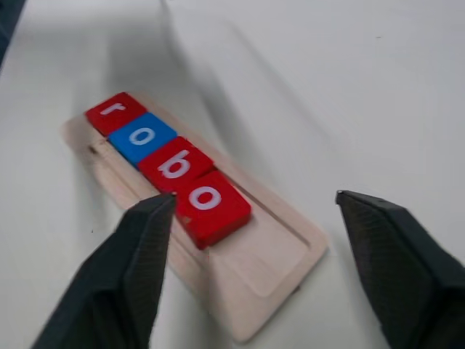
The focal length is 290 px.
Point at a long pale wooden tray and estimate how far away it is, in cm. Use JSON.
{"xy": [244, 276], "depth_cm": 12.8}
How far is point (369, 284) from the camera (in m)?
0.082
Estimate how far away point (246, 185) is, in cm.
15.8
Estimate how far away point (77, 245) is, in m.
0.146
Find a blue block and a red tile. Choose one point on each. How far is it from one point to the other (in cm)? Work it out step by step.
Blue block: pixel (146, 134), depth ≈ 16.9 cm
Red tile: pixel (118, 110), depth ≈ 18.3 cm
Gap in the image plane ≈ 2.8 cm
Depth gap = 18.3 - 16.9 = 1.4 cm
Total distance = √(gap in the image plane² + depth gap²) = √(2.8² + 1.4²) = 3.1 cm
